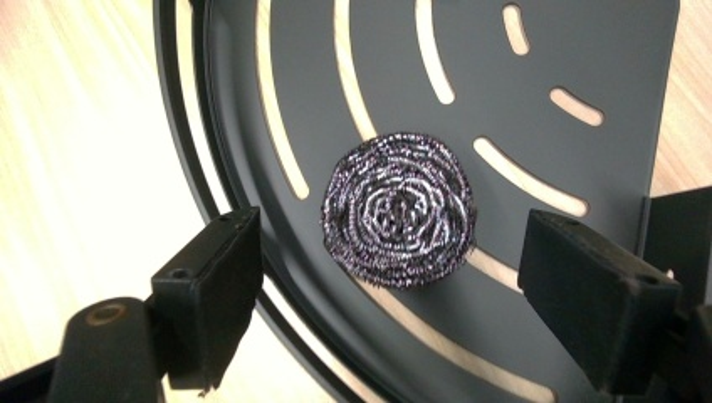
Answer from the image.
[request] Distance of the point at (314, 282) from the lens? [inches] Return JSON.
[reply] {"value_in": 6.7}
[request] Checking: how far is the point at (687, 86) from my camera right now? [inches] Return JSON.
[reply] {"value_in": 6.3}
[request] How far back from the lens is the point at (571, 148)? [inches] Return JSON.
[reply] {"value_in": 6.4}
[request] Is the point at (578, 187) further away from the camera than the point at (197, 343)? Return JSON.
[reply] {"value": true}
